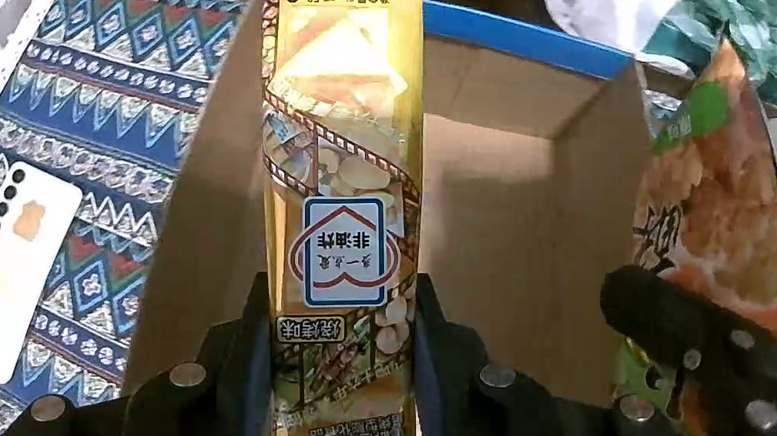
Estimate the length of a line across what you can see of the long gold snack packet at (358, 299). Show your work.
Actual span ≈ 3.2 cm
Endpoints: (266, 299), (415, 299)
Apparent span = 415 − 266 = 149 px
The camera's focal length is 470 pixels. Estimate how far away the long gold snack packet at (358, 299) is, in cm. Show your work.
Depth = focal length × actual span / apparent span = 470 × 3.2 / 149 = 10.1 cm
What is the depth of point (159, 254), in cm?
18.4
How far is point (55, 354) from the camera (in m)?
0.258
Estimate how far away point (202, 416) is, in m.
0.069
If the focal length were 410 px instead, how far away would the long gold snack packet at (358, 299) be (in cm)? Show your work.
Depth = focal length × actual span / apparent span = 410 × 3.2 / 149 = 8.8 cm
